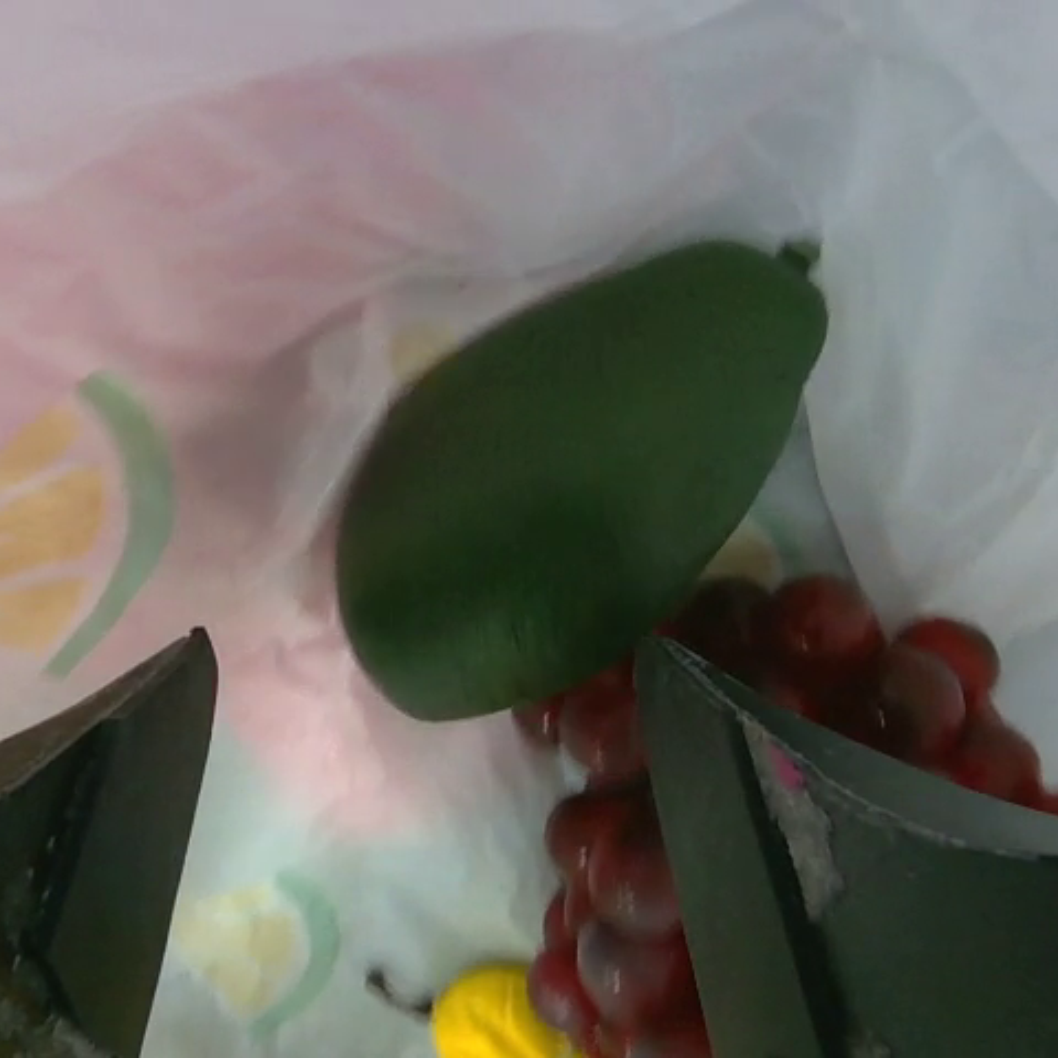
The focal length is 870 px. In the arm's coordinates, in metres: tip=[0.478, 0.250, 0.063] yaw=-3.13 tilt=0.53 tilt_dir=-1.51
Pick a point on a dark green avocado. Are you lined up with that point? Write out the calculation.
Dark green avocado: pixel (585, 474)
Going straight down, the gripper lands at: (426, 645)
Error right in the picture: about 0.026 m
Error up in the picture: about 0.031 m
Picture right, in the arm's axes = (cos(yaw), sin(yaw)) = (cos(-3.13), sin(-3.13)) = (-1.000, -0.012)
Picture up, in the arm's axes = (-sin(yaw), cos(yaw)) = (0.012, -1.000)
Move = error right * picture right + error up * picture up = 0.026 * (-1.000, -0.012) + 0.031 * (0.012, -1.000) = (-0.026, -0.031) m
Goal = tip + move = (0.478, 0.250) + (-0.026, -0.031) = (0.452, 0.219) m
Distance to move = sqrt((-0.026)^2 + (-0.031)^2) = 0.040 m
Lined up (within 0.02 m)? 0.040 >= 0.02, so no
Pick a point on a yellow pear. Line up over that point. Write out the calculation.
Yellow pear: pixel (497, 1021)
Going straight down, the gripper lands at: (426, 645)
Error right in the picture: about 0.017 m
Error up in the picture: about -0.127 m
Picture right, in the arm's axes = (cos(yaw), sin(yaw)) = (cos(-3.13), sin(-3.13)) = (-1.000, -0.012)
Picture up, in the arm's axes = (-sin(yaw), cos(yaw)) = (0.012, -1.000)
Move = error right * picture right + error up * picture up = 0.017 * (-1.000, -0.012) + (-0.127) * (0.012, -1.000) = (-0.019, 0.127) m
Goal = tip + move = (0.478, 0.250) + (-0.019, 0.127) = (0.459, 0.377) m
Distance to move = sqrt((-0.019)^2 + 0.127^2) = 0.128 m
Lined up already (within 0.02 m)? 0.128 >= 0.02, so no
